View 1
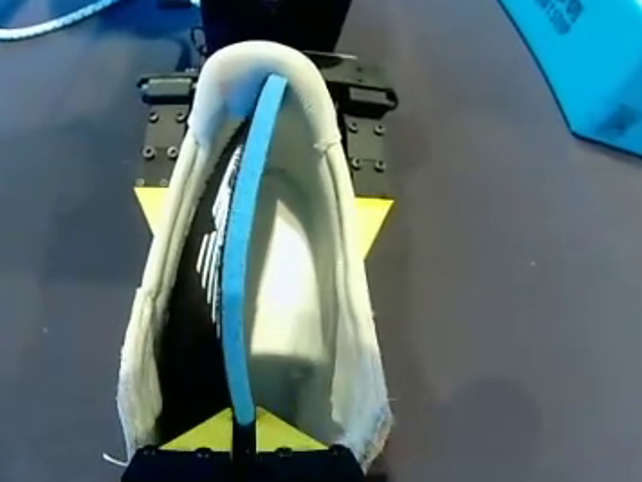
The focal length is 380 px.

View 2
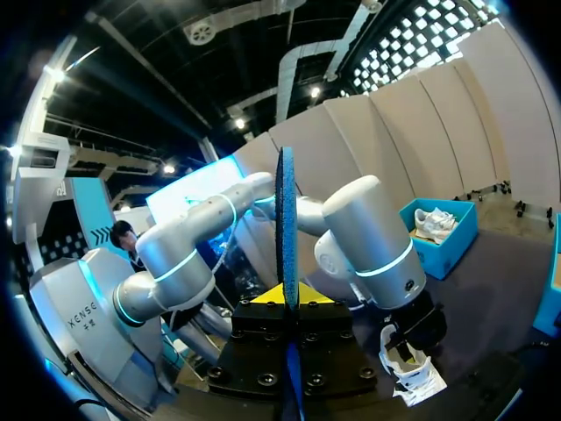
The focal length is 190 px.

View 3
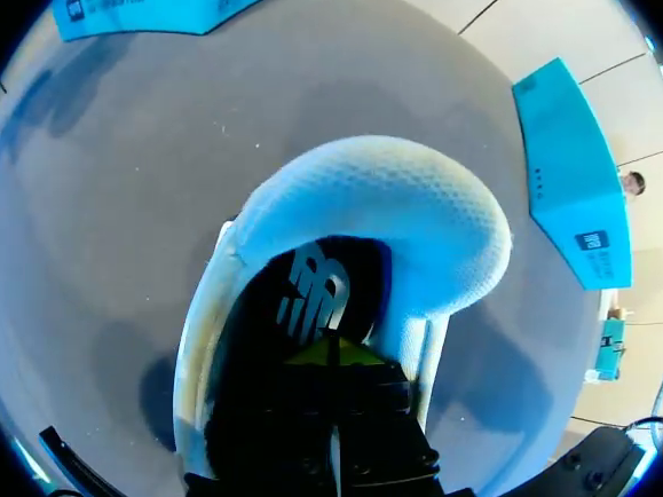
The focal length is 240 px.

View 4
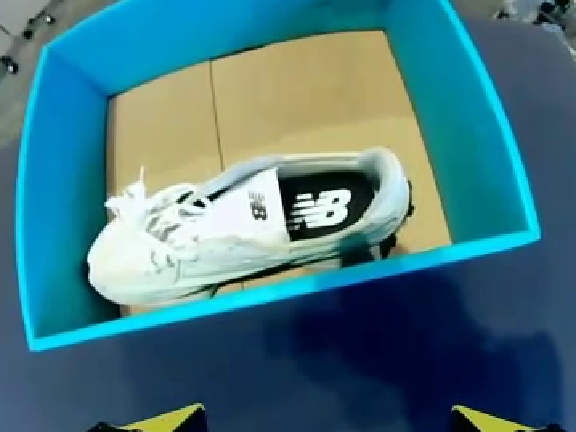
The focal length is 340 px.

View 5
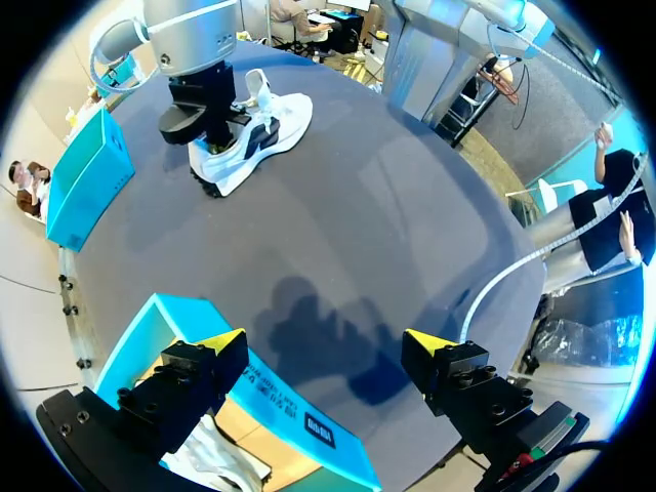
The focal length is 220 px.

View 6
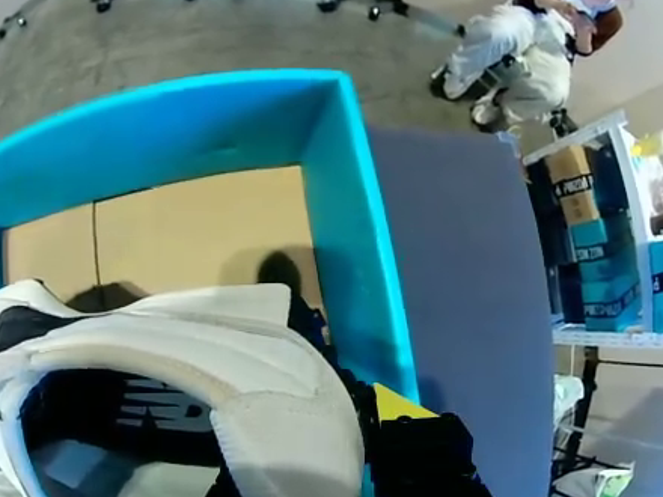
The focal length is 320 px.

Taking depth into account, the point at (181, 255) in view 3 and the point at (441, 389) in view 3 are 21 cm apart.
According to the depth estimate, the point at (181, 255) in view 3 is 12 cm from the camera.
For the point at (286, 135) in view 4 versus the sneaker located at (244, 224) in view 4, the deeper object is the point at (286, 135) in view 4.
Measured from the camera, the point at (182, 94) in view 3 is 13 cm away.
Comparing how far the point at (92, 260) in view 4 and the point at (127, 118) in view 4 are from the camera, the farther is the point at (127, 118) in view 4.
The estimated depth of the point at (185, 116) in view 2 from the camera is 386 cm.
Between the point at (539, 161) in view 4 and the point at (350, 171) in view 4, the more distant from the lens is the point at (539, 161) in view 4.
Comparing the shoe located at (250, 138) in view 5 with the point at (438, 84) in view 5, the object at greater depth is the point at (438, 84) in view 5.
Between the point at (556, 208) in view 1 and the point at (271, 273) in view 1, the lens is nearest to the point at (271, 273) in view 1.
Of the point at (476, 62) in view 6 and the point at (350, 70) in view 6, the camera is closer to the point at (476, 62) in view 6.
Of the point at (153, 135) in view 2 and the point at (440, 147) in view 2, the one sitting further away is the point at (153, 135) in view 2.
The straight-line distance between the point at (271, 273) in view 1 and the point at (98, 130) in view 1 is 18 cm.
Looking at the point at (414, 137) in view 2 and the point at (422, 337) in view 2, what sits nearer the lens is the point at (422, 337) in view 2.
